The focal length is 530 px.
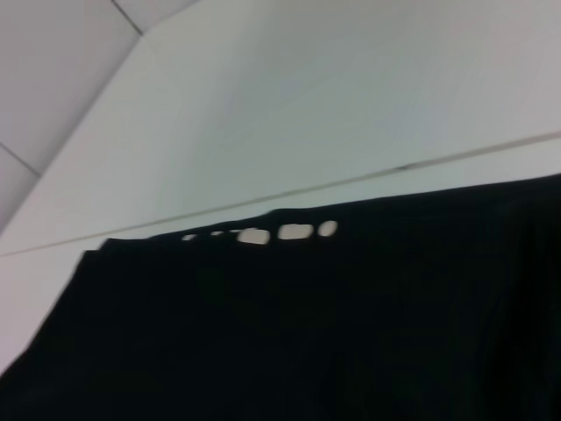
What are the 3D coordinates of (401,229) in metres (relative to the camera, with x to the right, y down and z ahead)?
(0.080, 0.012, 0.370)

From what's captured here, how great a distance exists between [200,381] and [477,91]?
30.6cm

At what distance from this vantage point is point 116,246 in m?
0.60

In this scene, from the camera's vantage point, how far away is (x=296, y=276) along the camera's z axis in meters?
0.40

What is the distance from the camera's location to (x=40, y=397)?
19.08 inches

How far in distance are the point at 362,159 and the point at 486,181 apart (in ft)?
0.39

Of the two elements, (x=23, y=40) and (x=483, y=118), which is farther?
(x=23, y=40)

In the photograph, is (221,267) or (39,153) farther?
(39,153)

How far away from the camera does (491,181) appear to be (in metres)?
0.35

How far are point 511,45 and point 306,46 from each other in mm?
276

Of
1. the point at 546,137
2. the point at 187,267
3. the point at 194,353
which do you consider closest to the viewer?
the point at 546,137

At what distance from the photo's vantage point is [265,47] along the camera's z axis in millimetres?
724

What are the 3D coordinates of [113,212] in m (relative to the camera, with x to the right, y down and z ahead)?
(-0.216, 0.000, 0.670)

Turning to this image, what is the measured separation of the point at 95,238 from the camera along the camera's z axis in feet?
2.14

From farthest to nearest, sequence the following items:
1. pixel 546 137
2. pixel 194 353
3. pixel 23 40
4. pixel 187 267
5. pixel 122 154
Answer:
pixel 23 40
pixel 122 154
pixel 187 267
pixel 194 353
pixel 546 137

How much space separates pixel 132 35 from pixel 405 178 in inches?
36.00

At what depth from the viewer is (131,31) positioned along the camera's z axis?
3.732 feet

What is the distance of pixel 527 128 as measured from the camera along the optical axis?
14.44 inches

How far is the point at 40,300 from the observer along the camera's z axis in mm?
631

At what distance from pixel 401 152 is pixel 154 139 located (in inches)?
16.81

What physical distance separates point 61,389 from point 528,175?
1.374ft

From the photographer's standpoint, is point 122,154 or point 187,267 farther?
point 122,154

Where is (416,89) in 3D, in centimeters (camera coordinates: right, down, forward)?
(11.5, -10.7, 46.7)
